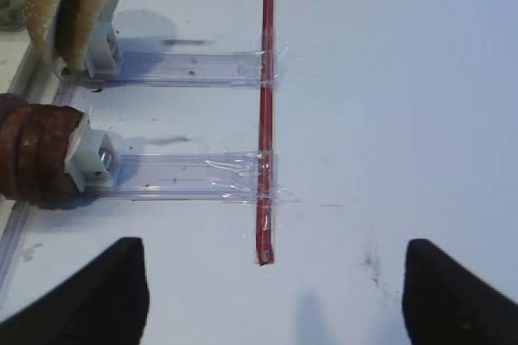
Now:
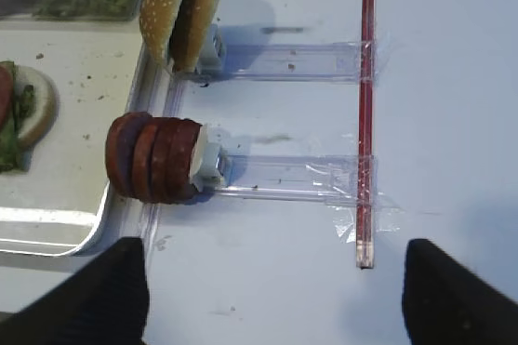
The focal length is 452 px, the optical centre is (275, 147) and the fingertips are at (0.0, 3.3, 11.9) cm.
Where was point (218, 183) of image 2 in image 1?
[103, 182]
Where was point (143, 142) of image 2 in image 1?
[12, 122]
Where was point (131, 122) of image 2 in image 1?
[0, 101]
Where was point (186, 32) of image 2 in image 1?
[74, 17]
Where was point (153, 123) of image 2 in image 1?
[27, 106]
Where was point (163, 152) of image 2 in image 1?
[35, 134]
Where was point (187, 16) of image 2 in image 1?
[75, 0]
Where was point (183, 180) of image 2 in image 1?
[57, 167]
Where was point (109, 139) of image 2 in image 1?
out of view
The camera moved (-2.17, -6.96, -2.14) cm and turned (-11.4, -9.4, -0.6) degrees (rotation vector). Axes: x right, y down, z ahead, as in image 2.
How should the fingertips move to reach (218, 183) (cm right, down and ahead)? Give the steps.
Same point in image 1: (103, 182)
Lens distortion: small
Without the rotation = (103, 182) rotated by (11.4, 9.4, 0.6) degrees = (183, 91)
Parallax in y = 91 − 183 = -92 px
Pixels from centre = 91 − 147 = -56 px
Depth = (focal length × move down − pixels from centre × move ahead) / parallax = (452 × (-6.96) − (-56) × (-2.14)) / (-92) = (-3145.92 − 119.84) / (-92) = -3265.76 / (-92) = 35.5 cm
Right of the camera = (x − centre x) × depth / focal length = (218 − 275) × 35.5 / 452 = -4.5 cm
Down from the camera = (y − centre y) × depth / focal length = (183 − 147) × 35.5 / 452 = 2.8 cm
Offset = (right, down, depth) − fingertips = (-4.5, 2.8, 35.5) − (0.0, 3.3, 11.9) = (-4.5, -0.5, 23.6) cm
Between the fingers? no
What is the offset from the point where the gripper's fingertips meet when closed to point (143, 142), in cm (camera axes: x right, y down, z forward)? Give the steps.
Same point in image 1: (12, 122)
Lens distortion: small
Without the rotation = (12, 122) rotated by (11.4, 9.4, 0.6) degrees = (98, 33)
Parallax in y = 33 − 142 = -109 px
Pixels from centre = 33 − 147 = -114 px
Depth = (focal length × move down − pixels from centre × move ahead) / parallax = (452 × (-6.96) − (-114) × (-2.14)) / (-109) = (-3145.92 − 243.96) / (-109) = -3389.88 / (-109) = 31.1 cm
Right of the camera = (x − centre x) × depth / focal length = (143 − 275) × 31.1 / 452 = -9.1 cm
Down from the camera = (y − centre y) × depth / focal length = (142 − 147) × 31.1 / 452 = -0.3 cm
Offset = (right, down, depth) − fingertips = (-9.1, -0.3, 31.1) − (0.0, 3.3, 11.9) = (-9.1, -3.6, 19.2) cm
Between the fingers? no
